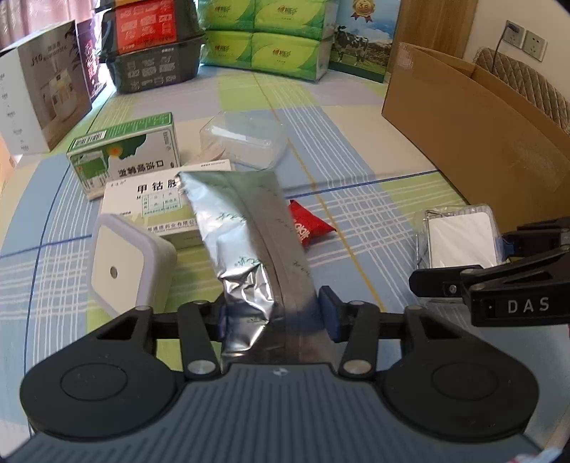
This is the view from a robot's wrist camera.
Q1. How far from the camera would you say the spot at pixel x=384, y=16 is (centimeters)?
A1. It's roughly 37.4 cm from the lens.

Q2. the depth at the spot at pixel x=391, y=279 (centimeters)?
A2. 19.6 cm from the camera.

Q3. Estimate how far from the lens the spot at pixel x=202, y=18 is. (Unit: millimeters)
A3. Close to 398 mm.

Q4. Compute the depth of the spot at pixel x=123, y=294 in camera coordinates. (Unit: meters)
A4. The spot at pixel x=123, y=294 sits about 0.139 m away.

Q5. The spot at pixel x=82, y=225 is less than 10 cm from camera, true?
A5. nope

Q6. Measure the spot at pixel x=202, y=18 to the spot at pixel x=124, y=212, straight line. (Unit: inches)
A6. My estimate is 18.1 in.

